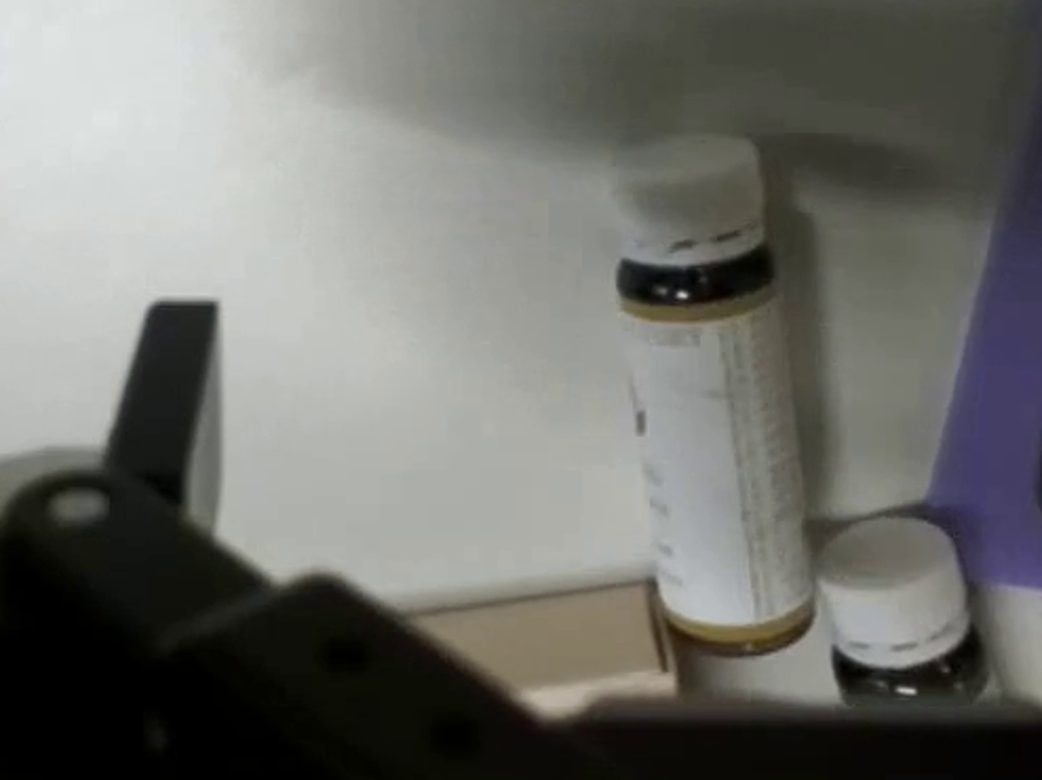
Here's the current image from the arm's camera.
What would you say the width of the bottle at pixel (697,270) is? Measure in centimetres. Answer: Roughly 2.4 cm
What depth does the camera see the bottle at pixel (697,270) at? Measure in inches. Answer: Roughly 9.0 in
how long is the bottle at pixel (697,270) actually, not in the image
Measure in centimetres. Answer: Roughly 8.1 cm
